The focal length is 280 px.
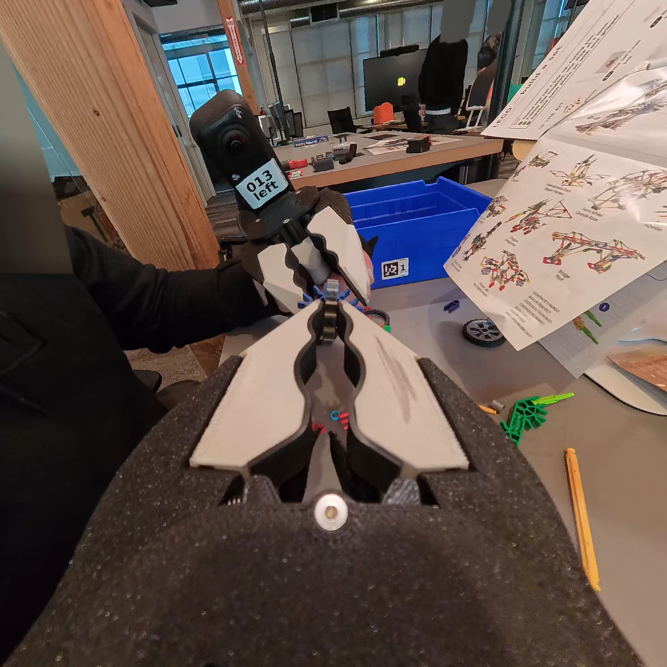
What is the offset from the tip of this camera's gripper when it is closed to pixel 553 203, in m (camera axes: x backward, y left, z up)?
(-0.074, -0.178, 0.090)

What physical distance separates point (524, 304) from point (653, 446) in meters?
0.143

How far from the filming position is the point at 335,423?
0.265m

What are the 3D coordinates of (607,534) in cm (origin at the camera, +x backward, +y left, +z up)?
(-17.3, -17.0, -12.4)

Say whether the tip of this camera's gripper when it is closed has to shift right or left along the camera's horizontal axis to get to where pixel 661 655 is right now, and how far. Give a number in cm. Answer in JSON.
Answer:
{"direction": "right", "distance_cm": 15.8}

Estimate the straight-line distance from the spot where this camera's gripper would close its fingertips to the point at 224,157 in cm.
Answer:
15.3

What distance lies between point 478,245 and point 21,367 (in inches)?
15.77

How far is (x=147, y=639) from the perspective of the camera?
0.124ft

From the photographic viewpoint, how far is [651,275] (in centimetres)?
19.0

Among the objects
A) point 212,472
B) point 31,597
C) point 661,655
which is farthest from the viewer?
point 31,597

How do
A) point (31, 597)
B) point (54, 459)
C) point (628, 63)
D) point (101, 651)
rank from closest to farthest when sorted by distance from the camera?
point (101, 651) < point (31, 597) < point (54, 459) < point (628, 63)

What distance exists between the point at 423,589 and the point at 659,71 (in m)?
0.387

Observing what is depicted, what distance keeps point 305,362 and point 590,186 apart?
10.32 inches

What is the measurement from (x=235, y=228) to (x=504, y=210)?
12.220 ft

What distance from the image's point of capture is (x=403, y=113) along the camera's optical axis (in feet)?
7.565

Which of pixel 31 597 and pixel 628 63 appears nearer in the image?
pixel 31 597

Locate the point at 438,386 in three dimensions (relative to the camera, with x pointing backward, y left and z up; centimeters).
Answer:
(-8.5, -3.2, -1.6)

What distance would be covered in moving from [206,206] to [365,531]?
19.062 ft

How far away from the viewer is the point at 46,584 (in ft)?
0.618

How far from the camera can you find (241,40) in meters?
3.791

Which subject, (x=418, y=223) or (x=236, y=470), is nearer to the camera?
(x=236, y=470)

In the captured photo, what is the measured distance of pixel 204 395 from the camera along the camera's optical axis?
81 millimetres

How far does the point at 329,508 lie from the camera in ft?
0.173

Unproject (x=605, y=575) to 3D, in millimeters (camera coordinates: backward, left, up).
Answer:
(-159, -155, -138)

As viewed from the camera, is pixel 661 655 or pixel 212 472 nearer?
pixel 212 472

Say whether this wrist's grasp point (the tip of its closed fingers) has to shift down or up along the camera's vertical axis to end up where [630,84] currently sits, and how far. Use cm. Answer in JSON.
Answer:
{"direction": "up", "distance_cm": 18.9}

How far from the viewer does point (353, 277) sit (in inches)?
6.48
